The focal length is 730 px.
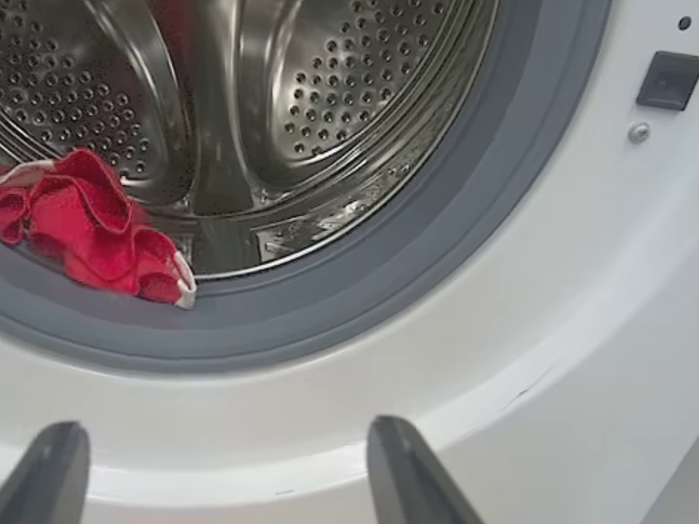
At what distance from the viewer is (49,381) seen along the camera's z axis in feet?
1.187

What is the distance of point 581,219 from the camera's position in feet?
1.191

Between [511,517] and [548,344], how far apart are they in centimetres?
12.0

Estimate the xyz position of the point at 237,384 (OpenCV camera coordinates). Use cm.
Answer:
(-6.0, 6.5, 38.1)

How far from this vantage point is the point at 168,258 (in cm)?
39.3

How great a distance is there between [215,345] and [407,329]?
9.8 centimetres

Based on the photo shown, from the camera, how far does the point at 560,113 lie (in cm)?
33.5

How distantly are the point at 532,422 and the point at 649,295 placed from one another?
86mm

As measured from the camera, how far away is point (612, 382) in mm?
391

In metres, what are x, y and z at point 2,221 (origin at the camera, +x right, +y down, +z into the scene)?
(-0.189, -0.023, 0.374)

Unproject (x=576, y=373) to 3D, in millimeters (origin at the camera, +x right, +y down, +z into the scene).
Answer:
(111, 56, 382)

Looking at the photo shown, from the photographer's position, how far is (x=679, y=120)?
0.346m

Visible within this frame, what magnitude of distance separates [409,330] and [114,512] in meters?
0.193

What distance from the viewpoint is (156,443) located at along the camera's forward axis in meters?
0.390

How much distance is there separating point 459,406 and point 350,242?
0.343ft

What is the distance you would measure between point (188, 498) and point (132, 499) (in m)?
0.032

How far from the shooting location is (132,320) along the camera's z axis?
1.178ft

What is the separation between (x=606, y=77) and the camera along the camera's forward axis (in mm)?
333
